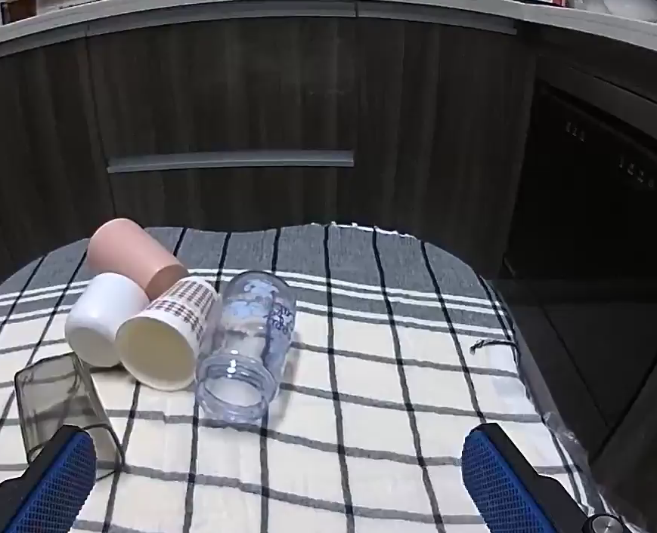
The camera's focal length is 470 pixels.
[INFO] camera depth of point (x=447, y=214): 112.1 cm
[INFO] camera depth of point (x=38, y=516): 6.7 cm
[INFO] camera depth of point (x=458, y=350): 42.0 cm
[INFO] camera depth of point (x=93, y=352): 36.0 cm
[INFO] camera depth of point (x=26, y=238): 110.2 cm
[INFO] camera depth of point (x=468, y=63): 92.4 cm
